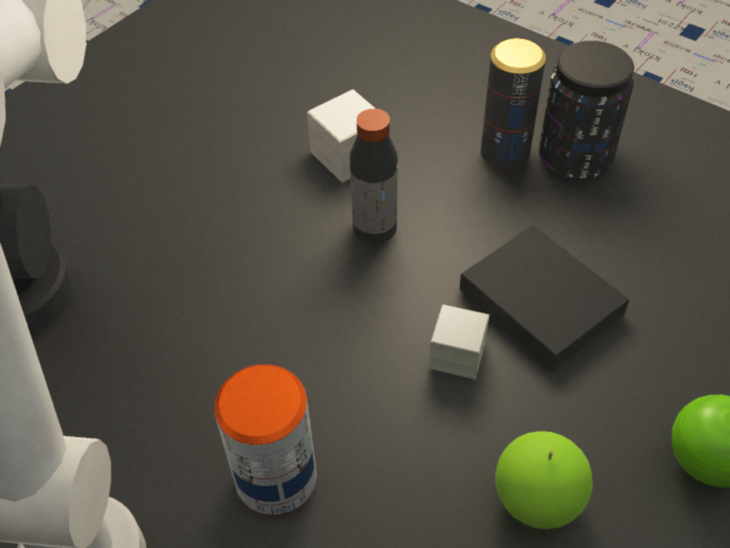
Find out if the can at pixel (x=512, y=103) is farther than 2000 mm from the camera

No.

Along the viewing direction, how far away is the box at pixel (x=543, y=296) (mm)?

810 mm.

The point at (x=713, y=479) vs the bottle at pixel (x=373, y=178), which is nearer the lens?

The point at (x=713, y=479).

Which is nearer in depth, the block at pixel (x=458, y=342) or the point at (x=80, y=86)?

The block at pixel (x=458, y=342).

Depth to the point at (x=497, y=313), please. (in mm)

812 mm.

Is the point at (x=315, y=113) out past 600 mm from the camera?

Yes.

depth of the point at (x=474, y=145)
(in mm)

976 mm.

